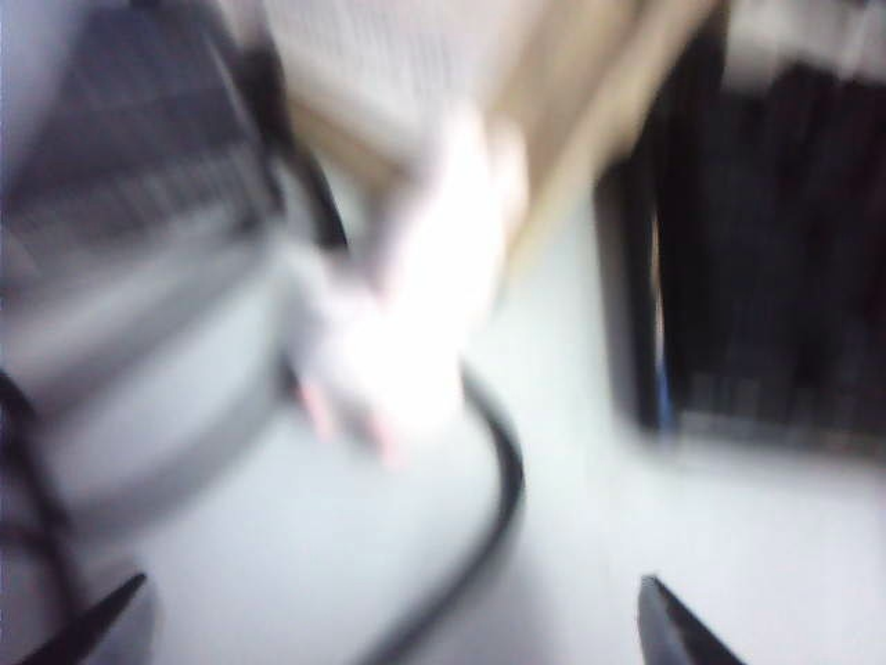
After a 1 in push forward along its pointing axis, is the end effector still shy of the rabbit at (416, 320)? Answer: yes
How far must the end effector travel sideways and vertically to aim directly at the rabbit at (416, 320)? Reply in plain English. Answer: It needs 0.0 in to the right and 0.7 in up.
